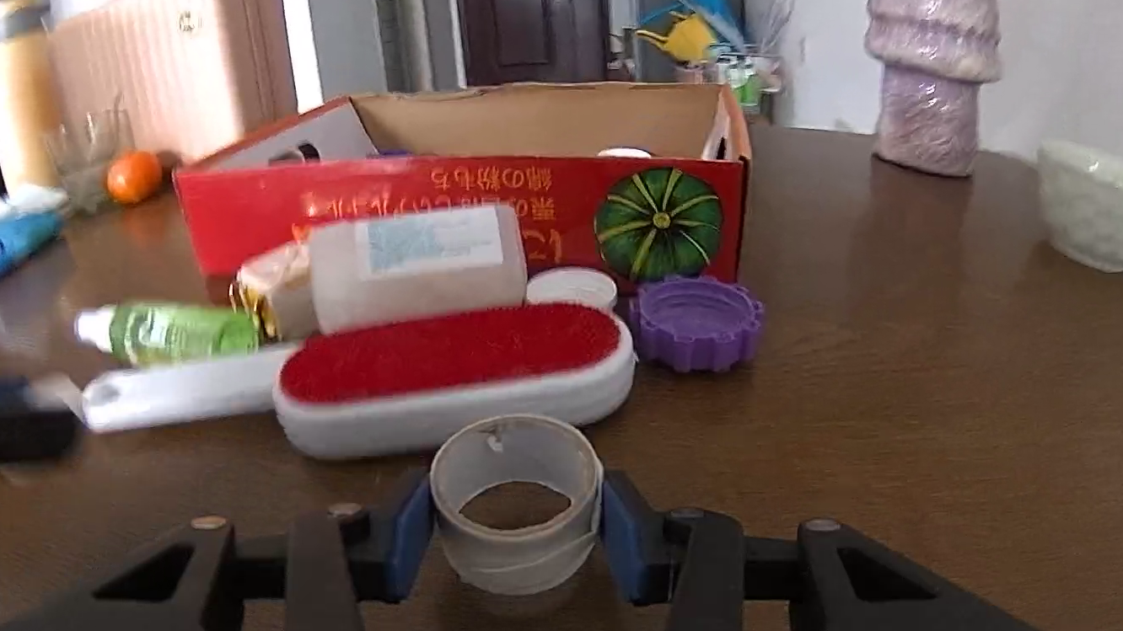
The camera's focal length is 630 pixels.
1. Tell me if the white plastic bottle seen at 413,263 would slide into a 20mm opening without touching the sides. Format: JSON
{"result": false}
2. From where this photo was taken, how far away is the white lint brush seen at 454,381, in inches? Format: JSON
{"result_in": 8.1}
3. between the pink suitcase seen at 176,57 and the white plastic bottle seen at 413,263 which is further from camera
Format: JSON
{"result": "pink suitcase"}
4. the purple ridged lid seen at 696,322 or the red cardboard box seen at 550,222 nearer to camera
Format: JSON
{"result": "purple ridged lid"}
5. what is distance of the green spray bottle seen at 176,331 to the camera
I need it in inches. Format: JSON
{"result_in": 9.9}
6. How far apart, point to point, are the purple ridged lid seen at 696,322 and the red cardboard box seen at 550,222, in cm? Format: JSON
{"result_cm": 8.8}
